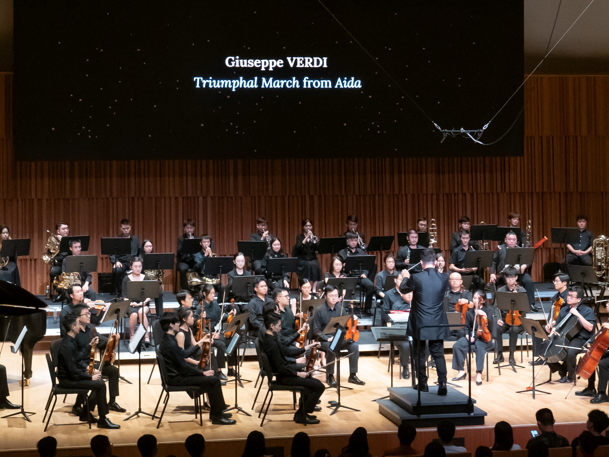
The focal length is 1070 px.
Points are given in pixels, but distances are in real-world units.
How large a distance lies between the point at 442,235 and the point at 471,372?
13.8 ft

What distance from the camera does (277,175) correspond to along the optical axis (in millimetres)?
14956

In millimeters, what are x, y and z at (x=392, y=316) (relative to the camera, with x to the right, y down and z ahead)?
(999, 1005, 12514)

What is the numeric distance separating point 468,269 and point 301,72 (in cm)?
345

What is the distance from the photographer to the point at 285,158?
14.5 metres

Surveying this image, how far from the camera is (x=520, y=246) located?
13852 millimetres

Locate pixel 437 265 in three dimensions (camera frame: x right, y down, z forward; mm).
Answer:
(1309, 358, 10773)

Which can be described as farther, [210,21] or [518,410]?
[210,21]

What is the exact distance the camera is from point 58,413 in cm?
983

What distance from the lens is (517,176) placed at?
15884 millimetres

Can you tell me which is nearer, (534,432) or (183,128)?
(534,432)

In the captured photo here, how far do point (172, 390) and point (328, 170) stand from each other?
19.4 feet

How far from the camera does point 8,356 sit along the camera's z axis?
1211 cm

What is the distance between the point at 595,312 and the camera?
38.9 ft

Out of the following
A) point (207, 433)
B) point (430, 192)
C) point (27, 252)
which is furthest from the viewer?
point (430, 192)

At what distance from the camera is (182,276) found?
1355 cm

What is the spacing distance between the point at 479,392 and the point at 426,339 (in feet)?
3.51

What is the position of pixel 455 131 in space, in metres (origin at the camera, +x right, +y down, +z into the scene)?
(2.06, -1.33, 14.70)

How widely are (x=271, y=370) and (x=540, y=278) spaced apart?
740 centimetres

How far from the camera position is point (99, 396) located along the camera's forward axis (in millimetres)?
9412

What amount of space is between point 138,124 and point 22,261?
7.96 feet

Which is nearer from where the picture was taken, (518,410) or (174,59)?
(518,410)

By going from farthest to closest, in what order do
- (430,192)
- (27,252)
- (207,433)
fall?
(430,192) > (27,252) > (207,433)
